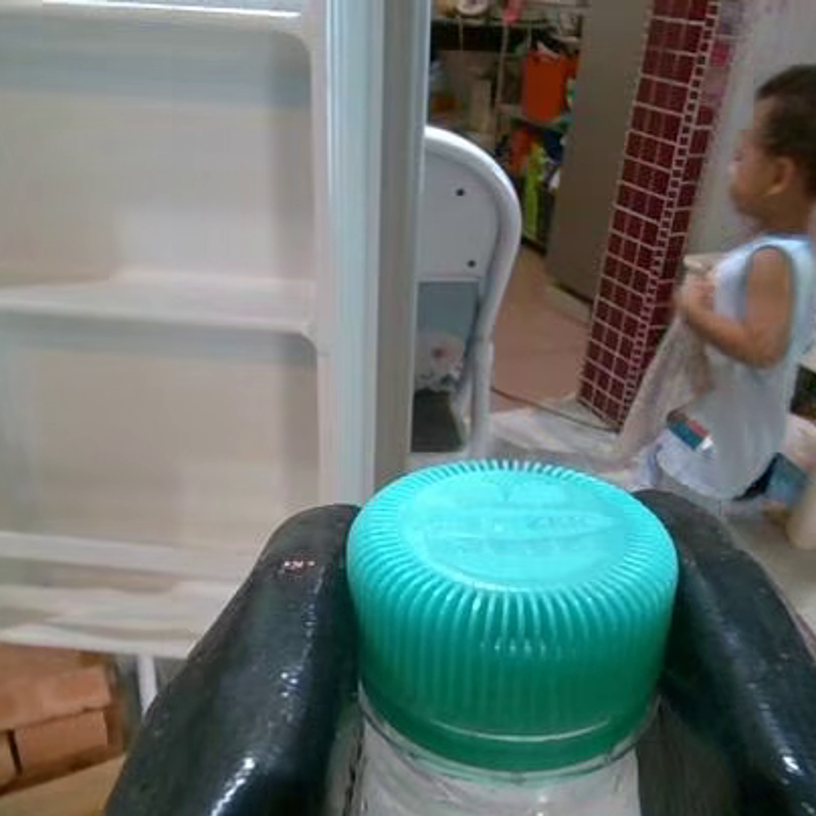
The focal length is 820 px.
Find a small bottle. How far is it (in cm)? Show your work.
Pixel: (514, 586)
Edge pixels: (366, 716), (647, 716)
Span in pixels = 647 - 366 = 281 px
Physical span ≈ 2.5 cm
Distance from the camera = focal length * physical span / span in pixels = 820 * 2.5 / 281 = 7.3 cm
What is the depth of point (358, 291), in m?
0.61
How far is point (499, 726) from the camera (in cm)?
6.9
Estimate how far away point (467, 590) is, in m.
0.07
